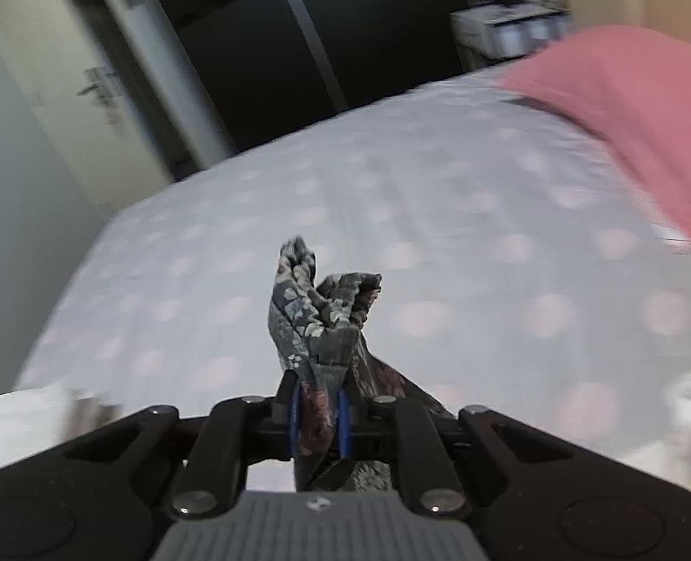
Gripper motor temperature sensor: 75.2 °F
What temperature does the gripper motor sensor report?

75.2 °F

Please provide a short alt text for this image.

A robotic gripper grasps floral cloth over a dotted bed sheet.

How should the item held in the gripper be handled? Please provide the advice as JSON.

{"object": "patterned fabric", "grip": "gentle but firm", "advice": "Lift it slowly and avoid pulling sharply, so that the cloth does not slip or tear."}

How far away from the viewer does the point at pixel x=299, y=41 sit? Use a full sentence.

The range from the camera to the point at pixel x=299, y=41 is 182.8cm.

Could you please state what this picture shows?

A black two-fingered gripper holds a piece of dark floral fabric above a bed covered with a grey sheet with pale pink dots, with a pink pillow at the upper right.

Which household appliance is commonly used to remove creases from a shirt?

A clothes iron

